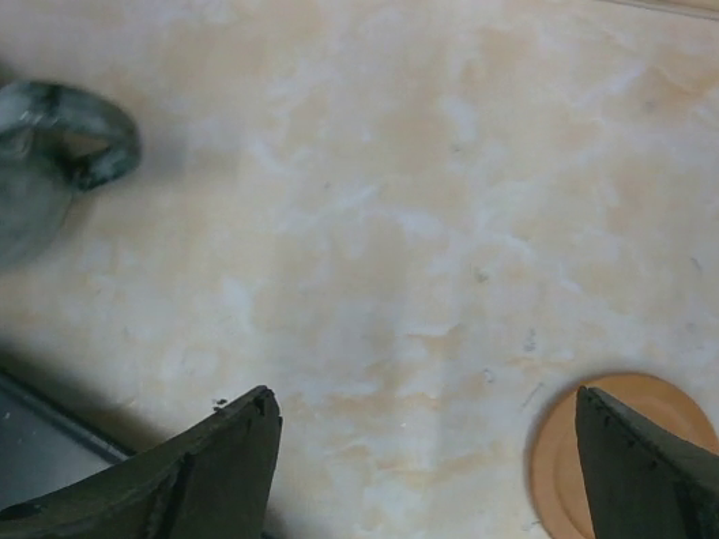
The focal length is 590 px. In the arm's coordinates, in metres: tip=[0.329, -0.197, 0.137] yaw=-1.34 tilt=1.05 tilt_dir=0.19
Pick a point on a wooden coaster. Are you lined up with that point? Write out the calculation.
Wooden coaster: pixel (651, 395)
Where the gripper would land, going straight down: (405, 415)
Gap right in the image: about 0.112 m
Gap up in the image: about 0.010 m
Image right, in the arm's axes = (cos(yaw), sin(yaw)) = (cos(-1.34), sin(-1.34)) = (0.229, -0.973)
Image up, in the arm's axes = (-sin(yaw), cos(yaw)) = (0.973, 0.229)
Move = gap right * image right + gap up * image up = 0.112 * (0.229, -0.973) + 0.010 * (0.973, 0.229) = (0.035, -0.107) m
Target = tip + move = (0.329, -0.197) + (0.035, -0.107) = (0.364, -0.304) m
Distance to move = sqrt(0.035^2 + (-0.107)^2) = 0.113 m
Lined up (within 0.02 m)? 0.113 >= 0.02, so no
